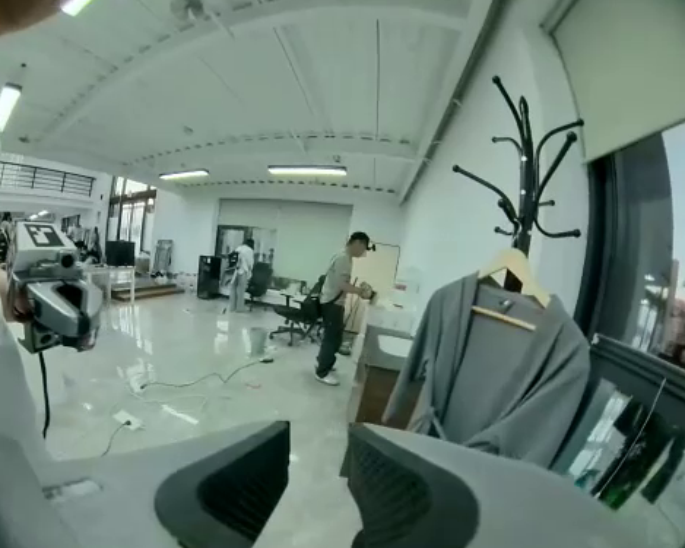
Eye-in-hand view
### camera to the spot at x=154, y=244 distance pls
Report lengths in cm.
459.3 cm

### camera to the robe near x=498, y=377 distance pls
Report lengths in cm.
38.6 cm

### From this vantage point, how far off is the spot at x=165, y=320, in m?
2.778 m

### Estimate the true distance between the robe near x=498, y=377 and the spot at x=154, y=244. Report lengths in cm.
673.7 cm

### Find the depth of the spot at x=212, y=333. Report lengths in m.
2.723 m

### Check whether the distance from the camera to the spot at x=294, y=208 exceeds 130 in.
yep

